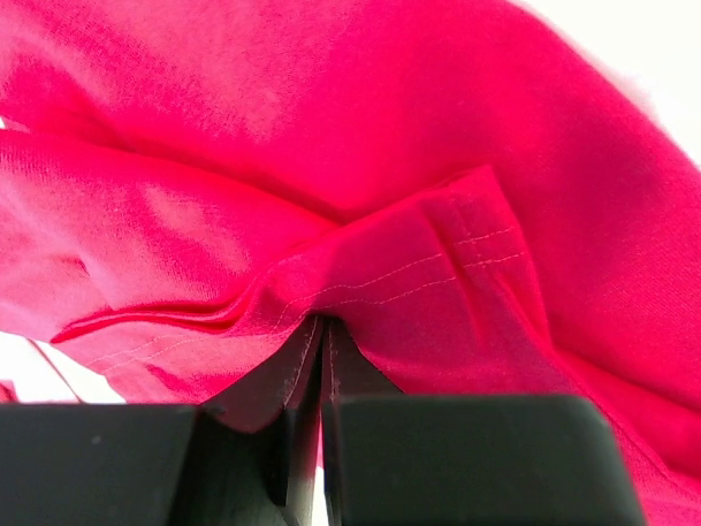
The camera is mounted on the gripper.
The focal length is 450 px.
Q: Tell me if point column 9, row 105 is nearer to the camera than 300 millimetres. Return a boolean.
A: true
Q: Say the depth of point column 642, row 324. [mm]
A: 111 millimetres
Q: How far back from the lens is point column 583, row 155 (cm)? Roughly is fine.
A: 10 centimetres
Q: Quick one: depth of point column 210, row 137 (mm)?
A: 128 millimetres
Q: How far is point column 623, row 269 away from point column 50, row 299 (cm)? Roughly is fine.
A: 21 centimetres
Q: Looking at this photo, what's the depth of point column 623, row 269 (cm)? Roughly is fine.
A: 11 centimetres
